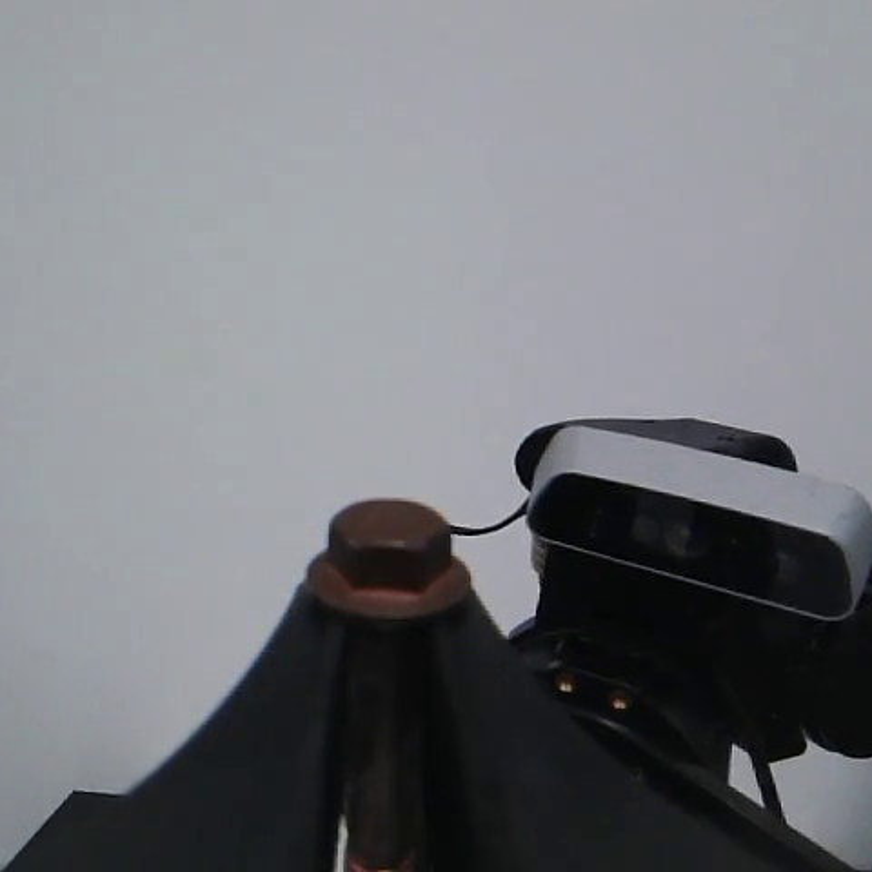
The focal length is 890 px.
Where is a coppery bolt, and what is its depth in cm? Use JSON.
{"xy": [386, 544], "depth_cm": 10.7}
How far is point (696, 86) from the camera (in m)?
0.632
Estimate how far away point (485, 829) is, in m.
0.067
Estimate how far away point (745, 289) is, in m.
0.658
